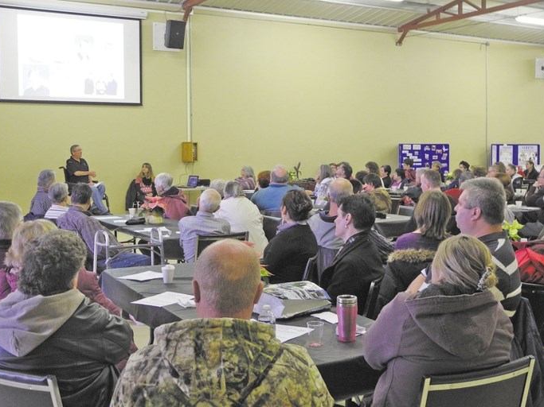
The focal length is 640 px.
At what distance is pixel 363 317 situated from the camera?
9.43 feet

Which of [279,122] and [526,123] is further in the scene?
[526,123]

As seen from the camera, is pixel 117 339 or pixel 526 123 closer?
pixel 117 339

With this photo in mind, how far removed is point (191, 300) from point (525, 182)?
470 inches

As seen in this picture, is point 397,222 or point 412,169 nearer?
point 397,222

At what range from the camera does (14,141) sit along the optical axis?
1169 centimetres

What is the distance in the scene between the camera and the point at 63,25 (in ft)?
38.6

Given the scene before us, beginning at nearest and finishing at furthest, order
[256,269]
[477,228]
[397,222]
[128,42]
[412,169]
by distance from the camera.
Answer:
1. [256,269]
2. [477,228]
3. [397,222]
4. [128,42]
5. [412,169]

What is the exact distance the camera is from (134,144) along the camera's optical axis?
12.6 metres

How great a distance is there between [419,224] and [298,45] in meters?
10.9

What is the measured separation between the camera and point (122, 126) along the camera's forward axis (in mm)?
12472

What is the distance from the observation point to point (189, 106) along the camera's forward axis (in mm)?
13023

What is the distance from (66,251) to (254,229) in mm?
3920

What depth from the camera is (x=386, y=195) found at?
6.41 metres

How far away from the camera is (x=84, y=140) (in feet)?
40.0

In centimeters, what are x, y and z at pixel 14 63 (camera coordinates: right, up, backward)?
(-454, 247, -1148)

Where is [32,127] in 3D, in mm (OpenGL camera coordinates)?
(-4341, 1378, -11769)

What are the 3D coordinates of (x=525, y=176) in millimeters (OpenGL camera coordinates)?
(5776, 609, -14574)

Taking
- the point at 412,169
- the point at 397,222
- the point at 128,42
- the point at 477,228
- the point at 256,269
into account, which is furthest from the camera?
the point at 412,169

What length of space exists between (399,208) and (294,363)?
7.03 meters

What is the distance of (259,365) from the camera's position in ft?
4.39

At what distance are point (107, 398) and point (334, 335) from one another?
902mm

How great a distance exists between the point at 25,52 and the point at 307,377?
37.6ft
